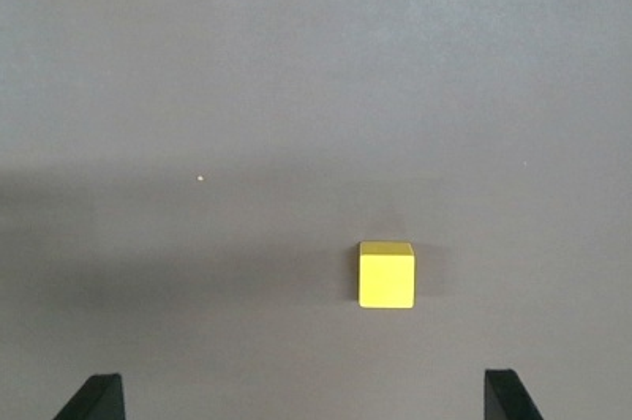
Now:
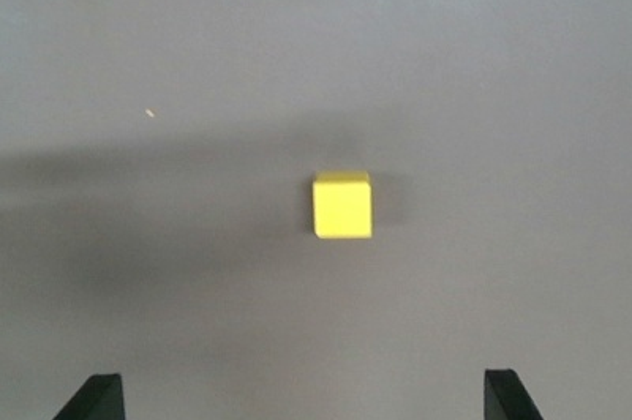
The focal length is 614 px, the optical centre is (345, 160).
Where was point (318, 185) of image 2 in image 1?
[364, 254]
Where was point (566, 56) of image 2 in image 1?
[606, 137]
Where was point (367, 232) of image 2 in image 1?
[409, 303]
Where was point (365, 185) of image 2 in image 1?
[410, 256]
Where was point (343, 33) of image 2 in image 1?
[391, 108]
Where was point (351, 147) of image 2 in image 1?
[394, 218]
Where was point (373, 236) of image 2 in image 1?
[414, 306]
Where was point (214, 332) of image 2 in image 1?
[249, 396]
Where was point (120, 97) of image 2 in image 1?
[172, 160]
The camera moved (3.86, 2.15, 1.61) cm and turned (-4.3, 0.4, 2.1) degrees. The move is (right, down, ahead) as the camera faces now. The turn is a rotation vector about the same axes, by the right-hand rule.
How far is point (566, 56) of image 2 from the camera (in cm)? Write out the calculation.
Same point in image 1: (606, 137)
Lens distortion: small
With the camera's turn undone = (606, 137) rotated by (4.3, -0.4, -2.1) degrees = (601, 81)
Shift in x = 601 − 566 = 35 px
Pixels from centre = 601 − 345 = 256 px
Depth = (focal length × move right − pixels from centre × move ahead) ÷ shift = (614 × 3.86 − 256 × 1.61) ÷ 35 = (2370.04 − 412.16) ÷ 35 = 1957.88 ÷ 35 = 55.9 cm
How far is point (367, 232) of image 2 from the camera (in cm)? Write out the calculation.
Same point in image 1: (409, 303)
Lens distortion: small
With the camera's turn undone = (409, 303) rotated by (4.3, -0.4, -2.1) degrees = (408, 253)
Shift in x = 408 − 367 = 41 px
Pixels from centre = 408 − 345 = 63 px
Depth = (focal length × move right − pixels from centre × move ahead) ÷ shift = (614 × 3.86 − 63 × 1.61) ÷ 41 = (2370.04 − 101.43) ÷ 41 = 2268.61 ÷ 41 = 55.3 cm
